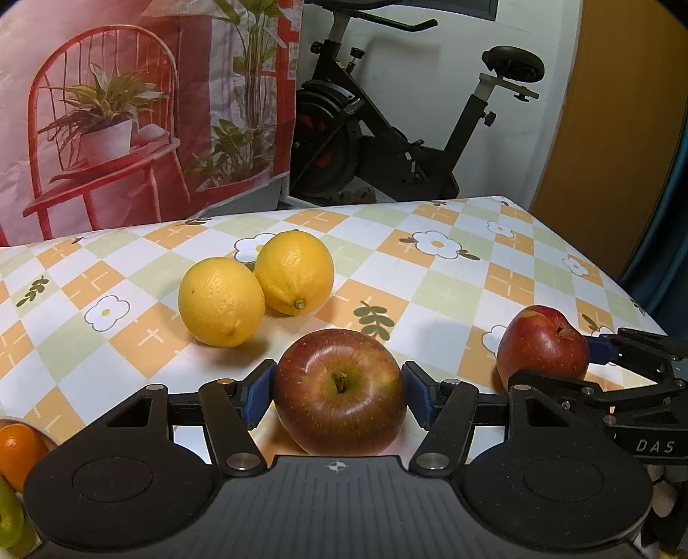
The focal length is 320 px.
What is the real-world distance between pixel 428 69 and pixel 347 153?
0.526 m

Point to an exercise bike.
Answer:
(387, 142)

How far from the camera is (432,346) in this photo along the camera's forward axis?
0.223 meters

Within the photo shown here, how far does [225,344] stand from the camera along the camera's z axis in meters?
0.186

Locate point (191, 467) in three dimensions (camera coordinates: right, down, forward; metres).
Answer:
(-0.031, 0.037, 0.055)

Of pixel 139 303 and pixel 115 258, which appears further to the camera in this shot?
pixel 115 258

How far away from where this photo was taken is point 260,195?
1.161 meters

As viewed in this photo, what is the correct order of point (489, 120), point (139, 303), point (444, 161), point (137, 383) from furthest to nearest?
point (444, 161) → point (489, 120) → point (139, 303) → point (137, 383)

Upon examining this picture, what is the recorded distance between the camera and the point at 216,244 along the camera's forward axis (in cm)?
29.9

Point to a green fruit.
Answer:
[9,520]

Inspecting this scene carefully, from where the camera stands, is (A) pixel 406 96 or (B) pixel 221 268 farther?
(A) pixel 406 96

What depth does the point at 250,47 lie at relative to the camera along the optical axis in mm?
756

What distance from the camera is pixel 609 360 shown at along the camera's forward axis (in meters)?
0.160

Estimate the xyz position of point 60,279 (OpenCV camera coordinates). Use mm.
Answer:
(-280, -10, 235)

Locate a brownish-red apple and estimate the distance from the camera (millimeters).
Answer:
(340,387), 126 millimeters

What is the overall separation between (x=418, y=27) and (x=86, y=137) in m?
1.202

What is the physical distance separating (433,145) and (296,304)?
1.287m

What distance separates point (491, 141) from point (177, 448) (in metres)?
1.404

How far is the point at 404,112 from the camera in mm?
1230

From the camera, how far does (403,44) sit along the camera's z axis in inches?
41.60
